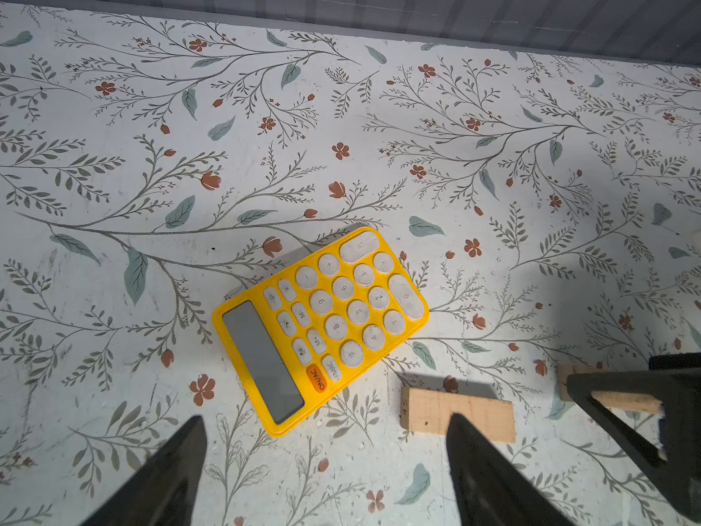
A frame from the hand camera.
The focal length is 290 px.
[request] Given 0.1m, is the spot at x=302, y=338 nearer the camera than that? True or false?
[reply] false
[request] The worktop at x=87, y=136 — depth, in m? Reply in plain English.
[reply] In this image, the depth of the worktop at x=87, y=136 is roughly 0.226m.
[request] what is distance of the spot at x=462, y=65 to the camera
[m] Reply in plain English.
[reply] The spot at x=462, y=65 sits 0.345m from the camera.
